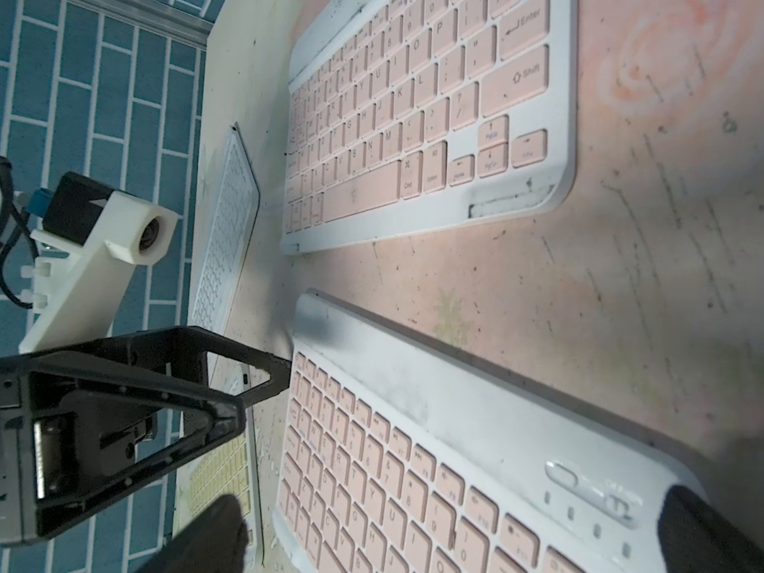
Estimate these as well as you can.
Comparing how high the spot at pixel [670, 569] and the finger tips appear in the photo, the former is lower.
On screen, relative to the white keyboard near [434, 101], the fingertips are lower.
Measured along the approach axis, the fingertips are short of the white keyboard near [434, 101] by 13.2 cm.
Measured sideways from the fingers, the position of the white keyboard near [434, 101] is 0.5 cm to the left.
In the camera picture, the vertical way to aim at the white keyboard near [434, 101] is up.
